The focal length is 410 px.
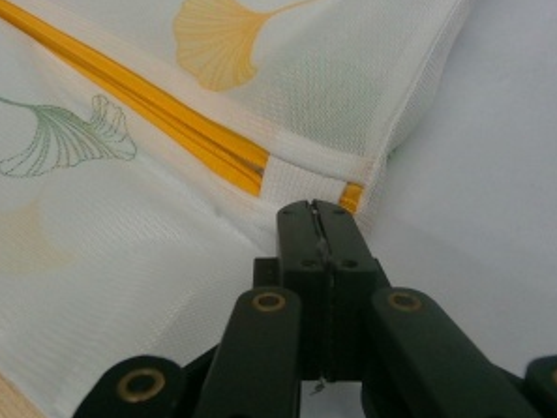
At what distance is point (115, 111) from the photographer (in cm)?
13.6

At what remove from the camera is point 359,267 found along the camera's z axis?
7.2 cm

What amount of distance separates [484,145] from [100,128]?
0.12m

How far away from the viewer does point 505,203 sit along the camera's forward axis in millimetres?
108

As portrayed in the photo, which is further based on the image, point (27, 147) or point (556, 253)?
point (27, 147)

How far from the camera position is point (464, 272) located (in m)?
0.11

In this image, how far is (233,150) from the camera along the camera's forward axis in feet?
0.36

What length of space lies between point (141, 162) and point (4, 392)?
0.303 feet

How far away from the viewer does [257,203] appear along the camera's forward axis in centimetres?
10.3

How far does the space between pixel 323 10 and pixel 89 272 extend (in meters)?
0.10

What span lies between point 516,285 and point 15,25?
209 millimetres

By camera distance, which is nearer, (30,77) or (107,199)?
(107,199)

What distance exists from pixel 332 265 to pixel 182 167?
0.06 m

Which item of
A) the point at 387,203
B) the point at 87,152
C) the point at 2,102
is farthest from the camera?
the point at 2,102

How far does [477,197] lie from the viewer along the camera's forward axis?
11.1 centimetres

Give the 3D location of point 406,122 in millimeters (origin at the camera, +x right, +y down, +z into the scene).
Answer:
(32, -22, 104)

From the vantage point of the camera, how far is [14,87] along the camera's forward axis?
0.519 ft

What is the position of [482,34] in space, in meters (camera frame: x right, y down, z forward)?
(0.063, -0.054, 0.126)

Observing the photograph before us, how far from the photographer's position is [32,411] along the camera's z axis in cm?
13.1

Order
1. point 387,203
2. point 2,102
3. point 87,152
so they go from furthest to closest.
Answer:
1. point 2,102
2. point 87,152
3. point 387,203

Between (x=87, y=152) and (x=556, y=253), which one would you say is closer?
(x=556, y=253)

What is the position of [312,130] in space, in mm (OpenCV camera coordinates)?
(9, -20, 105)

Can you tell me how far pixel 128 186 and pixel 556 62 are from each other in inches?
5.12
